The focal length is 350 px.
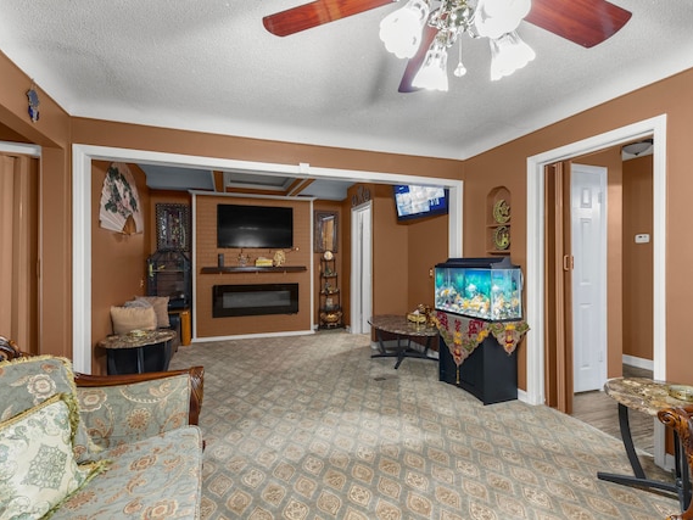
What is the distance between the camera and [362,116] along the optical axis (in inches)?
118

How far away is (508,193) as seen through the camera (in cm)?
344

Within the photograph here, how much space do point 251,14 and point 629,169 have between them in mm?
4896

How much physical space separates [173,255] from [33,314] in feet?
10.6

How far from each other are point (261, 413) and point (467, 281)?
2207 mm

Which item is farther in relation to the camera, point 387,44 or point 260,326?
point 260,326

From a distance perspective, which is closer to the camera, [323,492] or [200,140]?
[323,492]

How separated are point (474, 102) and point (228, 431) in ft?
10.3

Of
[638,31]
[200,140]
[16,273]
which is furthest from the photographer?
[200,140]

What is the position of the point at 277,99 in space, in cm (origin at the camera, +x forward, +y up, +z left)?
(265, 123, 53)

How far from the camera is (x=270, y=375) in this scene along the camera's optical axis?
12.7ft

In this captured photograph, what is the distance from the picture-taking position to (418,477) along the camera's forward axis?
2042 mm

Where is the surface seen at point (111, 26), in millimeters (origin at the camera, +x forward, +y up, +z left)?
(1797, 1221, 1229)

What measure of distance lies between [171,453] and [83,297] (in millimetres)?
1845

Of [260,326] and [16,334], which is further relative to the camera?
[260,326]

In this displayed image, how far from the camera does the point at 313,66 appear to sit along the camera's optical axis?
2.20m

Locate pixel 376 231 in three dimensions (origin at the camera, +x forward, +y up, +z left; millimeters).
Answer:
(5178, 415, -445)

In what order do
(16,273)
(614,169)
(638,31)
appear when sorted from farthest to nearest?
(614,169), (16,273), (638,31)

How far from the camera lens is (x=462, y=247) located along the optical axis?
3.92 meters

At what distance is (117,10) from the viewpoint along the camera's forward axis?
167 centimetres

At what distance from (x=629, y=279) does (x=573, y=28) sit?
433cm

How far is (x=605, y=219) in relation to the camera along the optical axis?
11.7 feet

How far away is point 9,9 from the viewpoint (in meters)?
1.64
